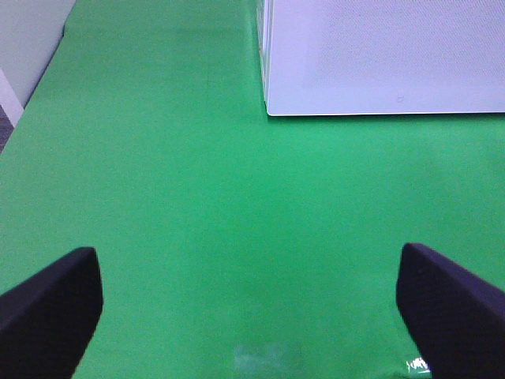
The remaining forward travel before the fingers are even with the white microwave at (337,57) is 39.9 centimetres.
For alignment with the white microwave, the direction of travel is right.
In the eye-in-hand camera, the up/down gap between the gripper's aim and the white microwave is 3.4 centimetres up.
